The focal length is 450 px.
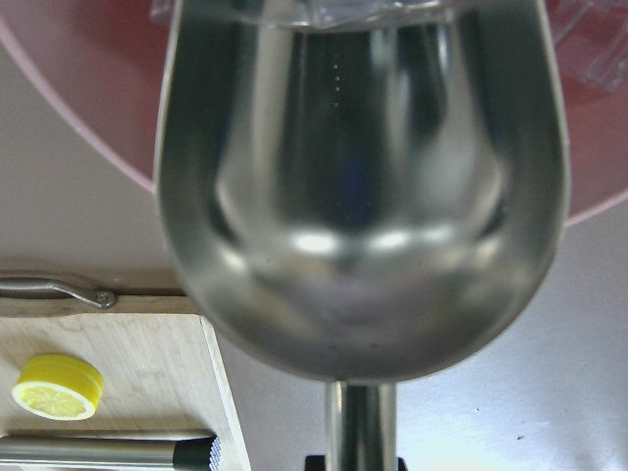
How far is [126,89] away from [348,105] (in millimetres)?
69

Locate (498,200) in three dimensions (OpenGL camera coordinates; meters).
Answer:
(0.061, 0.011, -0.151)

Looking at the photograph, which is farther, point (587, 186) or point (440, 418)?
point (440, 418)

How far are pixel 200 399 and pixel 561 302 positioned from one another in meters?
0.284

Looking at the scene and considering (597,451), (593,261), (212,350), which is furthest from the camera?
(597,451)

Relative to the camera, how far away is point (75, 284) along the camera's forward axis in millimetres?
304

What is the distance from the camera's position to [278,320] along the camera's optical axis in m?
0.142

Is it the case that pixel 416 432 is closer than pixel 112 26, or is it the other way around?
pixel 112 26

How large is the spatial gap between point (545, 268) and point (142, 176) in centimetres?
14.3

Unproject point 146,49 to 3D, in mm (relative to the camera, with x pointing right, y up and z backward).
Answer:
(-54, 59, -146)

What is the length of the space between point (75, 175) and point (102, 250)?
5.7 cm

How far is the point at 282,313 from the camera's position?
14.3cm

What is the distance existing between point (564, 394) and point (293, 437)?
0.250m

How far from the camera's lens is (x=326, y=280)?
14.5 cm

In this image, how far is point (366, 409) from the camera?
12.0cm

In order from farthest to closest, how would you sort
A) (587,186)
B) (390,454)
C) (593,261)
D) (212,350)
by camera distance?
(212,350) → (593,261) → (587,186) → (390,454)

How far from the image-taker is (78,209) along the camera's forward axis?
0.265m

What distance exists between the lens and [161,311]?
0.300 meters

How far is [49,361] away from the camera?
0.328 meters

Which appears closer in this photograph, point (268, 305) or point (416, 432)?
point (268, 305)

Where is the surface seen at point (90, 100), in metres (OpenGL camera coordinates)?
(-0.062, 0.037, -0.125)

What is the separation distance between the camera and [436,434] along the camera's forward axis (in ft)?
1.428

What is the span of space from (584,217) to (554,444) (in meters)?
0.404
